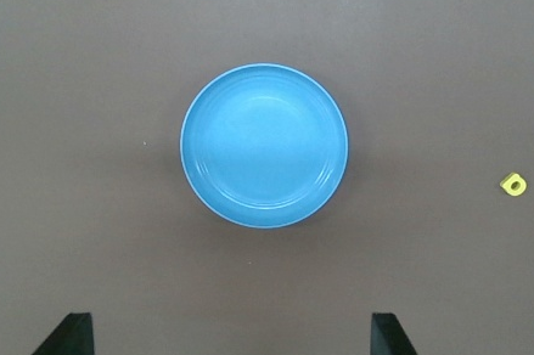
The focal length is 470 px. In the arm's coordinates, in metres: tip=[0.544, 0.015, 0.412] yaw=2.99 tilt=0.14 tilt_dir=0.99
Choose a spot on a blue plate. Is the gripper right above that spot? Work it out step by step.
Blue plate: pixel (265, 146)
Spot straight below the gripper: (273, 124)
Offset right in the picture ≈ -0.010 m
Offset up in the picture ≈ -0.027 m
Picture right, in the arm's axes = (cos(yaw), sin(yaw)) = (cos(2.99), sin(2.99)) = (-0.989, 0.151)
Picture up, in the arm's axes = (-sin(yaw), cos(yaw)) = (-0.151, -0.989)
Move = offset right · picture right + offset up · picture up = -0.010 · (-0.989, 0.151) + (-0.027) · (-0.151, -0.989) = (0.014, 0.025) m
Goal = tip + move = (0.544, 0.015) + (0.014, 0.025) = (0.558, 0.040) m
Distance to move = √(0.014² + 0.025²) = 0.029 m
Lined up (within 0.02 m)? 0.029 ≥ 0.02, so no
